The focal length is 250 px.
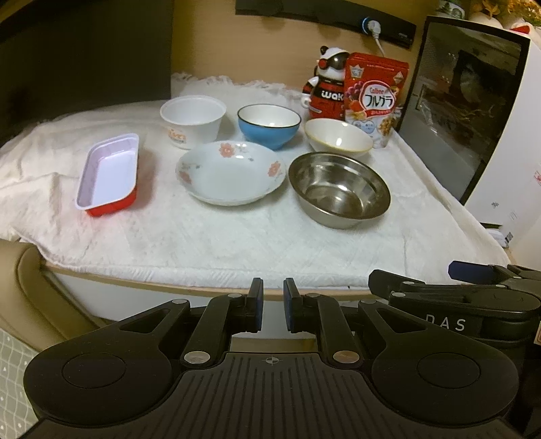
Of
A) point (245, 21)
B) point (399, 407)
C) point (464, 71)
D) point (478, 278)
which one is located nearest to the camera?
point (399, 407)

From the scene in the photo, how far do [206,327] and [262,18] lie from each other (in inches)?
28.41

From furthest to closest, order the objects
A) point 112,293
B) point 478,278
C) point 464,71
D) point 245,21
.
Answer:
point 245,21
point 464,71
point 112,293
point 478,278

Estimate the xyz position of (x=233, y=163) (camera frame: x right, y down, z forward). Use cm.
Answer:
(-7.7, -12.0, 48.6)

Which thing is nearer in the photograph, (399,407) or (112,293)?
(399,407)

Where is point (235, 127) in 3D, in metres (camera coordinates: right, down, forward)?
(-0.092, -0.241, 0.601)

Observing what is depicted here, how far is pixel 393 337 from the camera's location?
0.216 feet

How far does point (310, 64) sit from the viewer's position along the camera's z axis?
1.984ft

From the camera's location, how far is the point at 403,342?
0.205ft

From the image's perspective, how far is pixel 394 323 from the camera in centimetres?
7.9

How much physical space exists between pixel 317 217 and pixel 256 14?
55.9 centimetres

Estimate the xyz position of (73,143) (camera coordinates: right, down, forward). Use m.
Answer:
(-0.481, -0.196, 0.454)

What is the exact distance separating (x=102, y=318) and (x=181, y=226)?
12.00 inches

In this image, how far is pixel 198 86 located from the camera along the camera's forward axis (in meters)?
0.601

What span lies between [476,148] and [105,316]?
2.586ft

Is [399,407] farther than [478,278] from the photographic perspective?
No

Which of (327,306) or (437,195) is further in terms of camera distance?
(437,195)

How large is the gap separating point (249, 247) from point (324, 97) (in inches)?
16.87

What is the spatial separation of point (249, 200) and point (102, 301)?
0.294m

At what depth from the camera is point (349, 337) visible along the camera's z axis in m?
0.071

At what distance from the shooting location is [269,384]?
5.1cm

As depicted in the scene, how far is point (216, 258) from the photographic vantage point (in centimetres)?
33.7

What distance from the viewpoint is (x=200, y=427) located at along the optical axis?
37 mm
